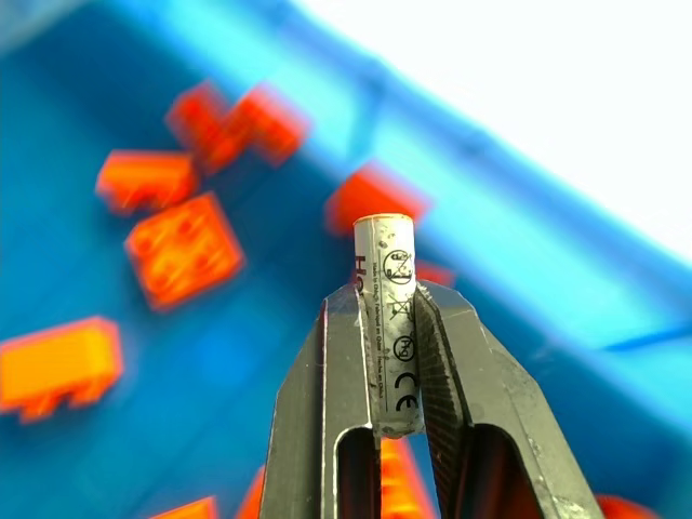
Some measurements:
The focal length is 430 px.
[INFO] the point at (242,111) z-depth: 17.1 cm.
[INFO] the point at (386,262) observed depth: 9.2 cm.
[INFO] the point at (248,296) depth: 15.5 cm.
